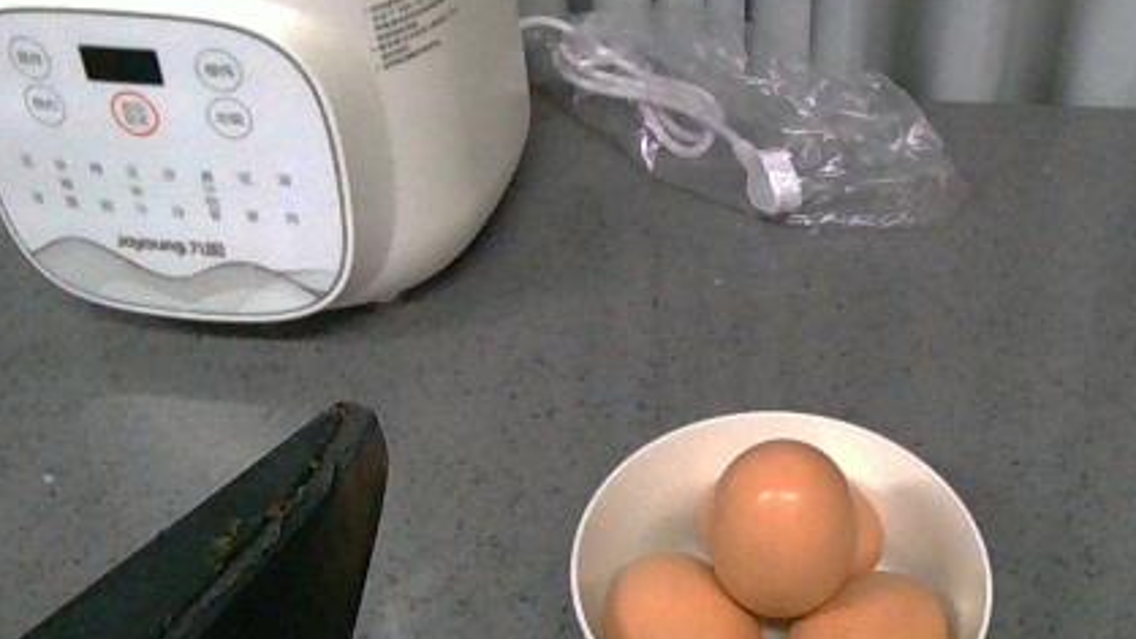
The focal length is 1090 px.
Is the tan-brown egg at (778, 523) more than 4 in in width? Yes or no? no
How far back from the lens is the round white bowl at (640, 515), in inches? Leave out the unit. 13.3
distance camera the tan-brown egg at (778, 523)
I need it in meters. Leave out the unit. 0.282
